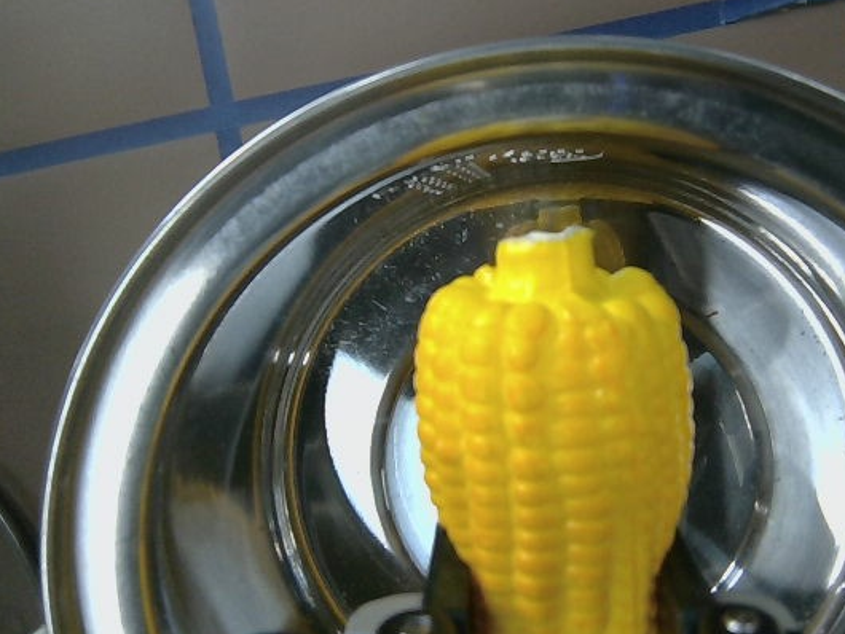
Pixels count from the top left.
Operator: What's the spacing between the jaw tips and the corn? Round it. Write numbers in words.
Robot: five centimetres
